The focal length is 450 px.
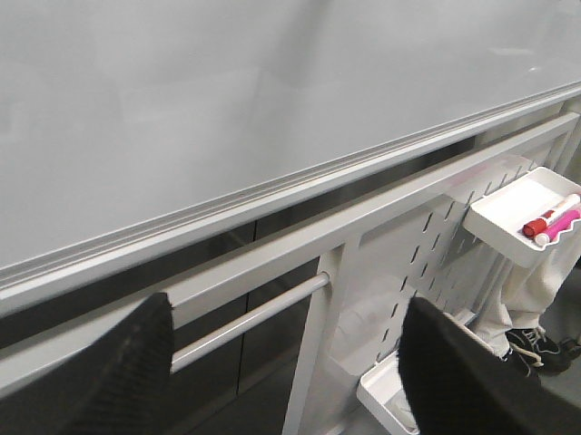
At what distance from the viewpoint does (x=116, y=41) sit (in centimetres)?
15.2

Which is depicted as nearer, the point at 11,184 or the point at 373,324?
the point at 11,184

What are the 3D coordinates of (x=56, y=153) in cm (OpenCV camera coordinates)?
(-8.2, -1.6, 15.7)

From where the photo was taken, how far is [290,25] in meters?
0.195

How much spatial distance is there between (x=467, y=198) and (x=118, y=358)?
462 mm

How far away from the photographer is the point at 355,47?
0.230 meters

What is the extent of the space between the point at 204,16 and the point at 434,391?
14.5cm

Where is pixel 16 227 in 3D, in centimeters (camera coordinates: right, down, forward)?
(-9.8, 1.0, 16.2)

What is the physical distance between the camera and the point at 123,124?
16.9cm

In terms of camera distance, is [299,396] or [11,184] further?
[299,396]

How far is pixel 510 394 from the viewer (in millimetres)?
73

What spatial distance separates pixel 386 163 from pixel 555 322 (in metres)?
1.393

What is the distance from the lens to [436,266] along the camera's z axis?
1.750 feet

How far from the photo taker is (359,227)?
0.322 meters

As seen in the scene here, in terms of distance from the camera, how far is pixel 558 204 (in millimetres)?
569

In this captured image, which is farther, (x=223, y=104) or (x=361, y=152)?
(x=361, y=152)

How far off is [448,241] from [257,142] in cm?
36.8
